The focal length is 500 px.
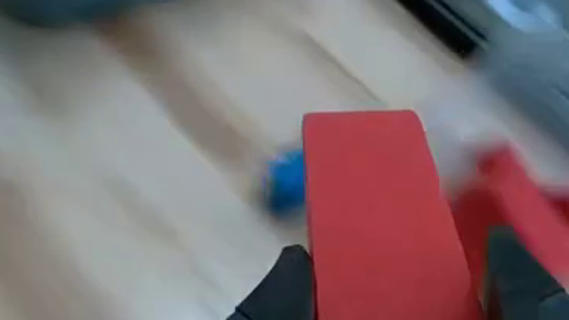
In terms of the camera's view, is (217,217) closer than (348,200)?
No

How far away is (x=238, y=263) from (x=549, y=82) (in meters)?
0.234

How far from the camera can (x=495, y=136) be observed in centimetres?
35.3

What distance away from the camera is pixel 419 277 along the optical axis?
91mm

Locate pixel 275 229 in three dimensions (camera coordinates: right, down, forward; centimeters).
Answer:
(-0.5, 4.0, 28.6)

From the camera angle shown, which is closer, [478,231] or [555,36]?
[478,231]

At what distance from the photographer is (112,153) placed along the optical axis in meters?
0.290

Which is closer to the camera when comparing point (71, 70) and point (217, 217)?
point (217, 217)

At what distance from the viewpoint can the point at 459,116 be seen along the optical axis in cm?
36.3

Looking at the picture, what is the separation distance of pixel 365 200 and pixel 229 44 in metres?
0.274

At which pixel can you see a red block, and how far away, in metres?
(384,232), 0.098 metres

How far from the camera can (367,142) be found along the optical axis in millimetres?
117

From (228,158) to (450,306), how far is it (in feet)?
0.760

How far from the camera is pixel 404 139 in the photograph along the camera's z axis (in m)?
0.118

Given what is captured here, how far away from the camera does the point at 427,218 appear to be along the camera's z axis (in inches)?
3.97

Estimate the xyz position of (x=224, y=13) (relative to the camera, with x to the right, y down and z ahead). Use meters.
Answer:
(-0.043, -0.107, 0.374)

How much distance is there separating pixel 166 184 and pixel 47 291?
8.2cm

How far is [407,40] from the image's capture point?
402mm
